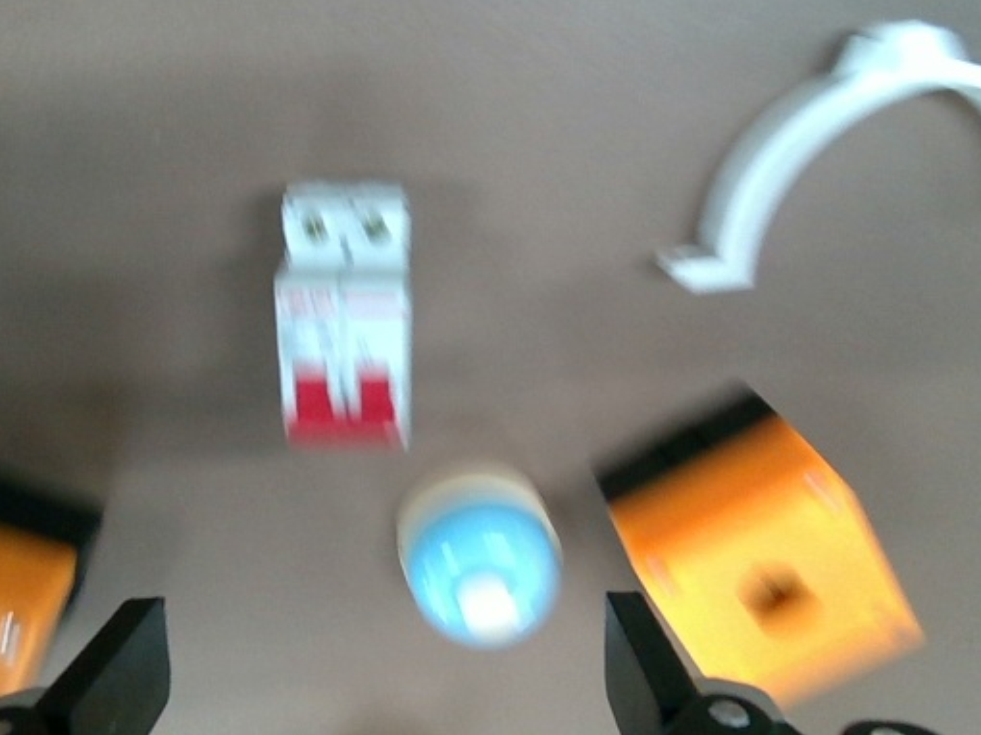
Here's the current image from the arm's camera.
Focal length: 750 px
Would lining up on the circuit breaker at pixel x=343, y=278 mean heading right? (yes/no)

no

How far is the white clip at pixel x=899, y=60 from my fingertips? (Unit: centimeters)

22.6 cm

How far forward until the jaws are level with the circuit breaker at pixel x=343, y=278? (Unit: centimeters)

5.3 cm

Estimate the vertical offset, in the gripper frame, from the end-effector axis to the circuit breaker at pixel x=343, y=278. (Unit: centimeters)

7.1 cm up

